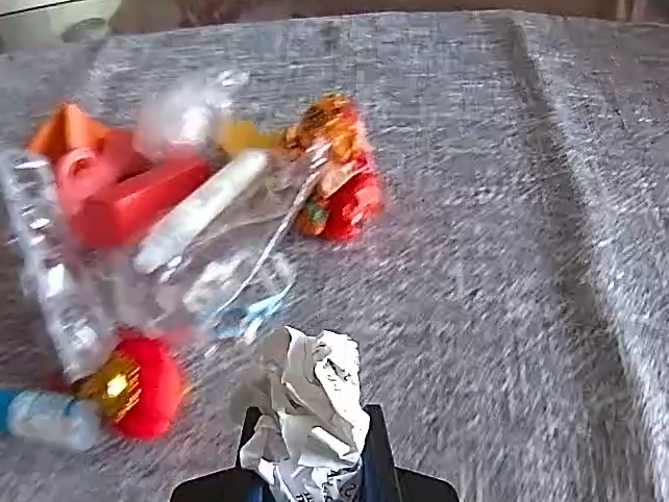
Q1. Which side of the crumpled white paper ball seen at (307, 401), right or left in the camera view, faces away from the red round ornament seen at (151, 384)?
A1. right

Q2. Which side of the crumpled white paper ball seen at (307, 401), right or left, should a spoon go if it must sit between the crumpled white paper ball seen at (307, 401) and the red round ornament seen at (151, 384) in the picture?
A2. left

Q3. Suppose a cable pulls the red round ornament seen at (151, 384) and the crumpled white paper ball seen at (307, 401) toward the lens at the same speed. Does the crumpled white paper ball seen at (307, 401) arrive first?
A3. yes

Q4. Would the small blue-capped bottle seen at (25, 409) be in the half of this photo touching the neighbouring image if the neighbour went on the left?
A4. yes

